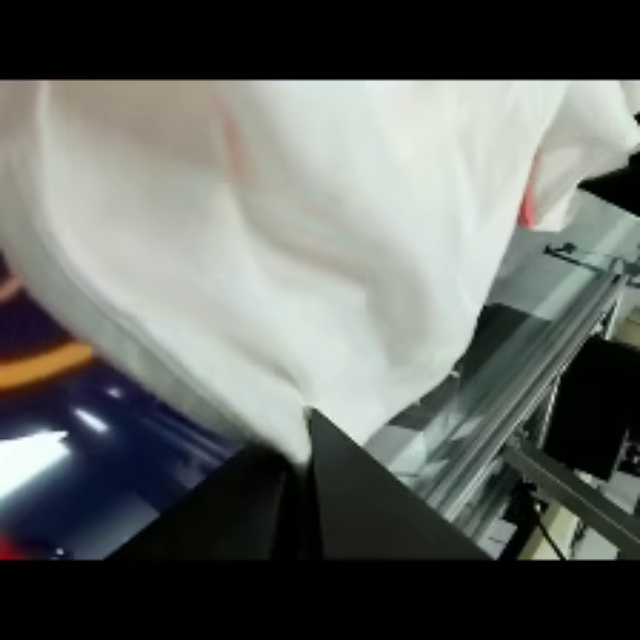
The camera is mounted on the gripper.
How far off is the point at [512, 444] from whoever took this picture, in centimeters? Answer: 58.5
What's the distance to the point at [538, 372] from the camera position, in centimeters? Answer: 64.7
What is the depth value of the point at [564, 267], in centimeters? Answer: 62.0
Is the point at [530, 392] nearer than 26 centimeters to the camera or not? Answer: No.
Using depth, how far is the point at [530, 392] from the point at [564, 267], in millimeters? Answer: 119
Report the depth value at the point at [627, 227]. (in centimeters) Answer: 76.5
